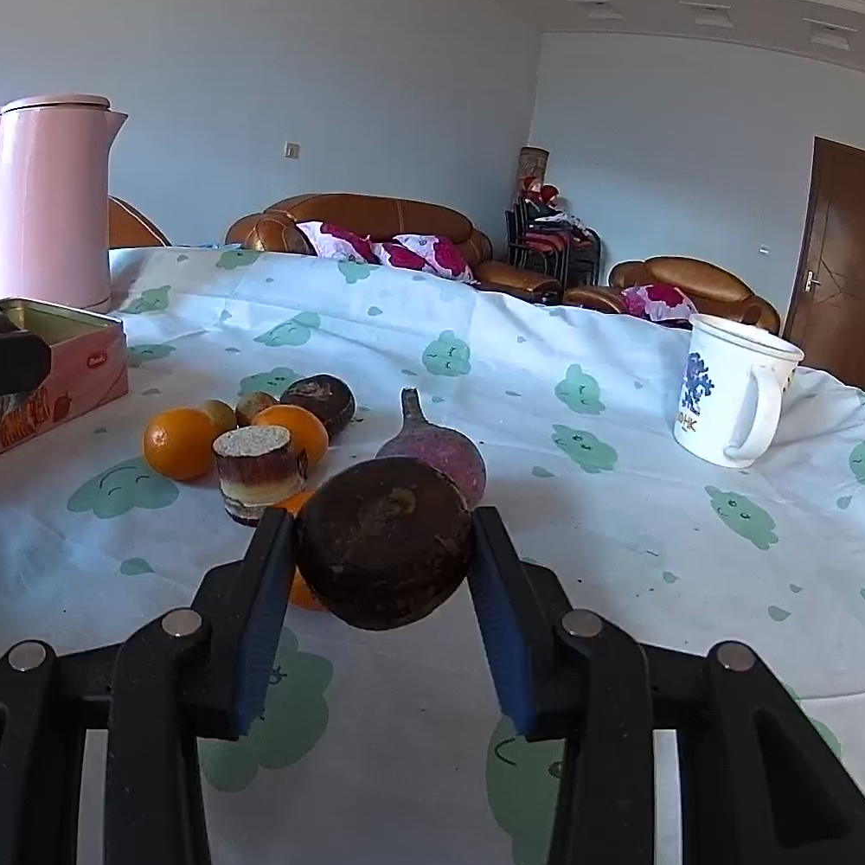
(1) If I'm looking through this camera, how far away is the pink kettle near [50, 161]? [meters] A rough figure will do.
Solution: 0.40 meters
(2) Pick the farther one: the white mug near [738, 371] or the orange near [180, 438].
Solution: the white mug
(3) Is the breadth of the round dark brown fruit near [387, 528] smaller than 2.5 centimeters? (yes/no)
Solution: no
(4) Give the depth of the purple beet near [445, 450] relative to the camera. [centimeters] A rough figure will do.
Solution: 21 centimeters
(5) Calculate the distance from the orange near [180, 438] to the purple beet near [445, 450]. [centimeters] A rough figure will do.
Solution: 12 centimeters
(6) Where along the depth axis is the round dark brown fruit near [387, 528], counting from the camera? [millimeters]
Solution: 105 millimeters
